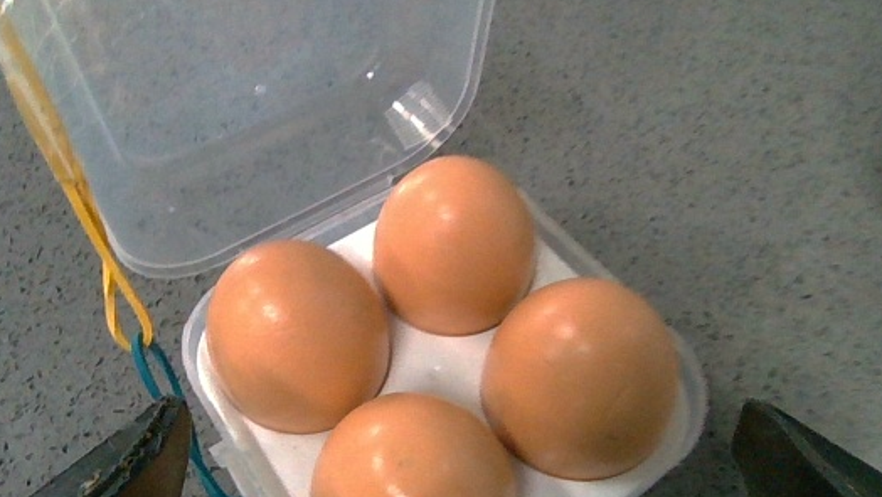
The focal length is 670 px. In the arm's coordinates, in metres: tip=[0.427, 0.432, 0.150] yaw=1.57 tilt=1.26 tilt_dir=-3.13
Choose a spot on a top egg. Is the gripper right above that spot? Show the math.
Top egg: pixel (453, 243)
Where the gripper would land: (444, 486)
Offset right in the image ~ 0.005 m
Offset up in the image ~ 0.060 m
Image right, in the arm's axes = (cos(yaw), sin(yaw)) = (cos(1.57), sin(1.57)) = (0.001, 1.000)
Image up, in the arm's axes = (-sin(yaw), cos(yaw)) = (-1.000, 0.001)
Move = offset right * image right + offset up * image up = 0.005 * (0.001, 1.000) + 0.060 * (-1.000, 0.001) = (-0.060, 0.005) m
New position = tip + move = (0.427, 0.432) + (-0.060, 0.005) = (0.367, 0.437) m
Length of the move = sqrt((-0.060)**2 + 0.005**2) = 0.060 m
Lined up (within 0.02 m)? 0.060 >= 0.02, so no
